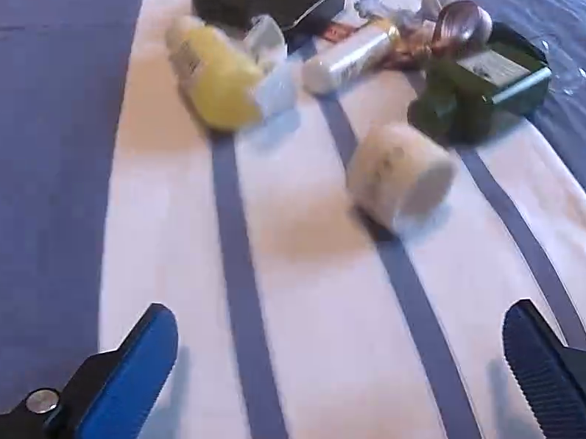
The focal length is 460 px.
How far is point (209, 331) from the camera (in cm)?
12.9
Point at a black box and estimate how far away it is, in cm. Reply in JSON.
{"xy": [304, 1], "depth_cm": 24.3}
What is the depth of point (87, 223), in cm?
14.9
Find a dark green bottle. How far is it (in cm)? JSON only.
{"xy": [463, 98], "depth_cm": 19.6}
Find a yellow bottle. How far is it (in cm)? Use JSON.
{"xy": [234, 91], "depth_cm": 17.3}
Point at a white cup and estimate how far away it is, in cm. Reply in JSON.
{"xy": [398, 174], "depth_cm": 14.7}
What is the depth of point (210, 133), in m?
0.190
